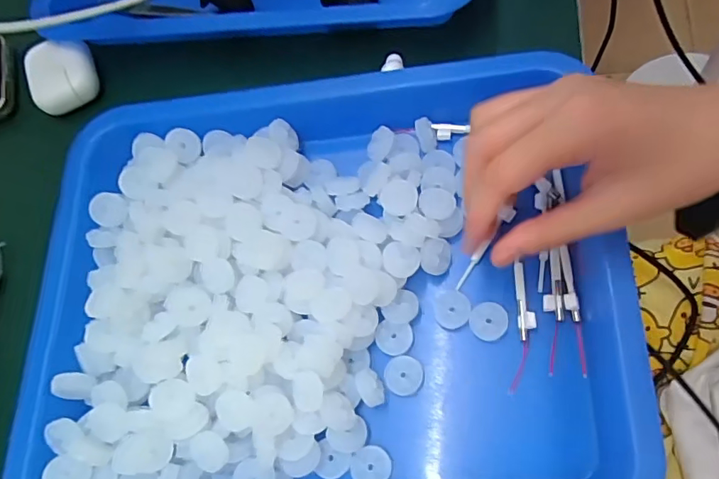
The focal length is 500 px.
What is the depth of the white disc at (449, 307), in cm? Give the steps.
Edges: (451, 289), (451, 330)
Actual size ≈ 2.4 cm
Apparent size = 330 − 289 = 41 px
Distance from the camera = focal length × actual size / apparent size = 500 × 2.4 / 41 = 29.3 cm
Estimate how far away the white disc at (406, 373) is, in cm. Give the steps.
Edges: (404, 355), (404, 396)
Actual size ≈ 2.3 cm
Apparent size = 396 − 355 = 41 px
Distance from the camera = focal length × actual size / apparent size = 500 × 2.3 / 41 = 28.0 cm
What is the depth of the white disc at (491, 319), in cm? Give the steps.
Edges: (488, 302), (488, 342)
Actual size ≈ 2.2 cm
Apparent size = 342 − 302 = 40 px
Distance from the camera = focal length × actual size / apparent size = 500 × 2.2 / 40 = 27.5 cm
